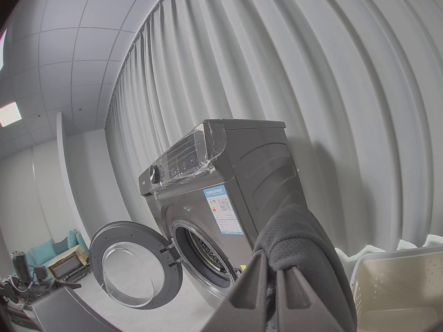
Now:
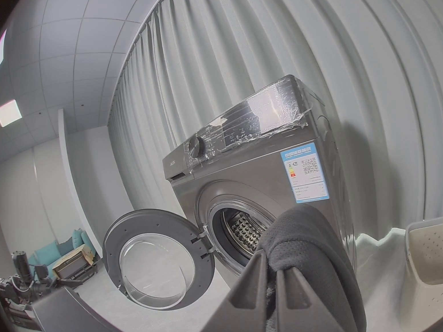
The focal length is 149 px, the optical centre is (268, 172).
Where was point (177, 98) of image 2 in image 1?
[163, 111]
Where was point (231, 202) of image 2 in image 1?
[183, 223]
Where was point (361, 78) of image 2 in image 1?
[331, 95]
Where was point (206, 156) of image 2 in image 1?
[160, 183]
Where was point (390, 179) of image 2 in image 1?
[361, 199]
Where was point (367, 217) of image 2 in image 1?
[338, 234]
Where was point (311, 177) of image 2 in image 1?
[227, 214]
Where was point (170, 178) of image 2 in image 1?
[144, 195]
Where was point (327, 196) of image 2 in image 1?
[241, 232]
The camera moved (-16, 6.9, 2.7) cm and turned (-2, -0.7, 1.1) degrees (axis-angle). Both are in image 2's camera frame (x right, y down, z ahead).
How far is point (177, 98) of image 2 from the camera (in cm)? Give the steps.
Match in image 1: (163, 111)
Lens distortion: too large to triangulate
Estimated depth ~ 108.1 cm
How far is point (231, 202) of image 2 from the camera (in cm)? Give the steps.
Match in image 1: (183, 223)
Lens distortion: too large to triangulate
Estimated depth ~ 40.8 cm
